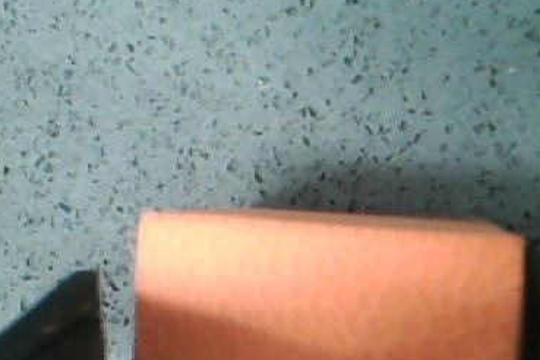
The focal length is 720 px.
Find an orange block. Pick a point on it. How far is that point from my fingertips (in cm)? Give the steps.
Where the fingertips would meet: pixel (312, 315), depth ≈ 11.7 cm
Orange block: pixel (319, 347), depth ≈ 11.0 cm
Forward = object depth − fingertip depth = 11.0 − 11.7 = -0.7 cm
Right of the fingertips ≈ 0.1 cm
Down from the fingertips ≈ 0.3 cm
Distance = √(forward² + right² + down²) = √((-0.7)² + 0.1² + 0.3²) = 0.8 cm
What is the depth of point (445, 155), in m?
0.18
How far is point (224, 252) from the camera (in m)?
0.12
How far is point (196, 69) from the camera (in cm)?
19.0
